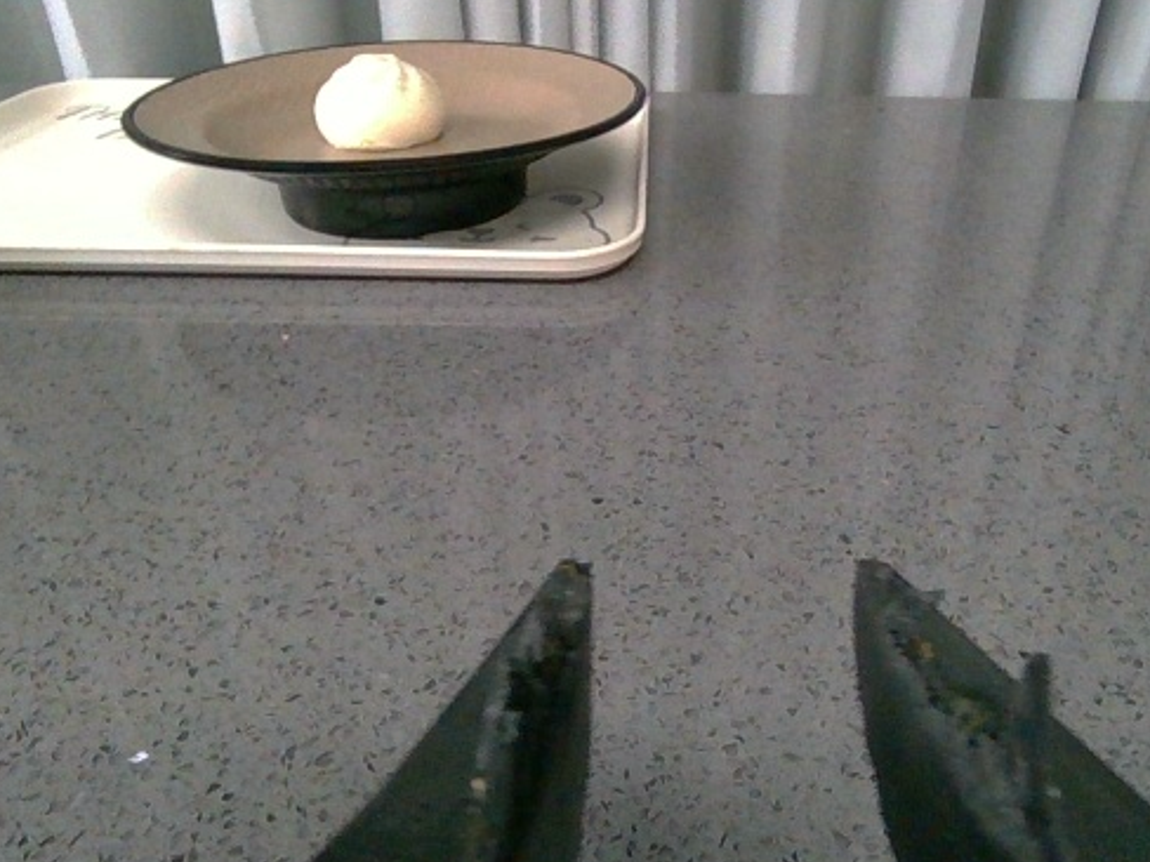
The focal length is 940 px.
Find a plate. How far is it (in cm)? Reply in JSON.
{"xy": [519, 100], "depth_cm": 48.2}
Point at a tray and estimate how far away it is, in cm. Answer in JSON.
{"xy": [31, 182], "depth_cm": 46.8}
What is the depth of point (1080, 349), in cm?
32.7
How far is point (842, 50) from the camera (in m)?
0.654
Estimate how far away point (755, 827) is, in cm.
16.8
